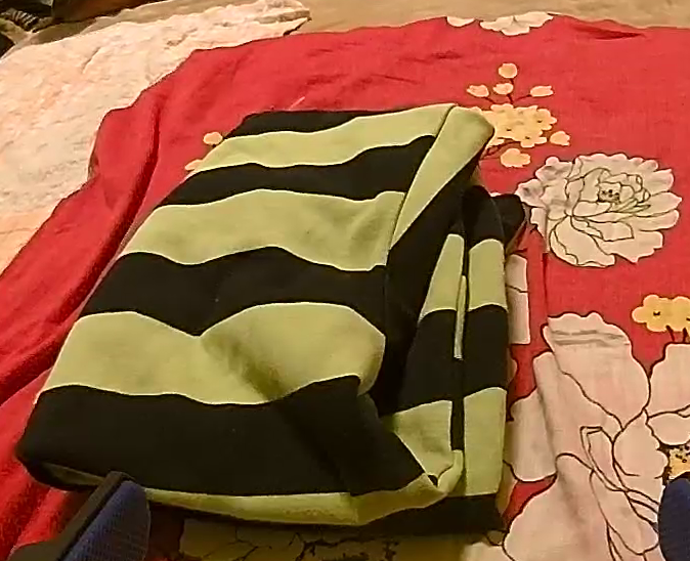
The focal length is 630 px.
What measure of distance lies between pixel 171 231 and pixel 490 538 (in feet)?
0.705

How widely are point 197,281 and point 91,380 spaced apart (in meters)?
0.071

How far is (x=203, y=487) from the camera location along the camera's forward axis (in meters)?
0.226

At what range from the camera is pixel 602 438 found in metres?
0.234

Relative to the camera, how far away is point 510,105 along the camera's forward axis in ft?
1.500

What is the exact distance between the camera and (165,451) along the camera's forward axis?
0.769 ft

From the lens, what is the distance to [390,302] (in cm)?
25.9

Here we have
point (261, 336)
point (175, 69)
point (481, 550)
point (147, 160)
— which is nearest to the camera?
point (481, 550)

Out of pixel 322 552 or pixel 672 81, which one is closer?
pixel 322 552

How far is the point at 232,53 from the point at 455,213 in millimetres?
418

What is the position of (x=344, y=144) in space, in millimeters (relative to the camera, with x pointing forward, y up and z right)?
(344, 75, -1)

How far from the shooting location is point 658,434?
0.228 meters

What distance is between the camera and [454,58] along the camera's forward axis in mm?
527

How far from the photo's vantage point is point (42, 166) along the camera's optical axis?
585mm

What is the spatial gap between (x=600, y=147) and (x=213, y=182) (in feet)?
0.826

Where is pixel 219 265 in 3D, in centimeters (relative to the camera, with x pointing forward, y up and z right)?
(29.4, 0.7, -5.9)

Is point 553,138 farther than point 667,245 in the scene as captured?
Yes

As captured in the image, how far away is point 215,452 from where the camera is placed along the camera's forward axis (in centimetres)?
23.2

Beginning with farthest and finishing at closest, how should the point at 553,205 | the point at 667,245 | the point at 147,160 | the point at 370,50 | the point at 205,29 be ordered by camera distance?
the point at 205,29 > the point at 370,50 > the point at 147,160 > the point at 553,205 > the point at 667,245

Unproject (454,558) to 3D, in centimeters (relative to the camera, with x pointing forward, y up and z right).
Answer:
(21.0, -10.0, 3.8)

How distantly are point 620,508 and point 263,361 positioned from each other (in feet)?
0.482

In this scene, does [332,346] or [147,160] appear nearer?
[332,346]

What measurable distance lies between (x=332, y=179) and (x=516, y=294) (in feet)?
0.361
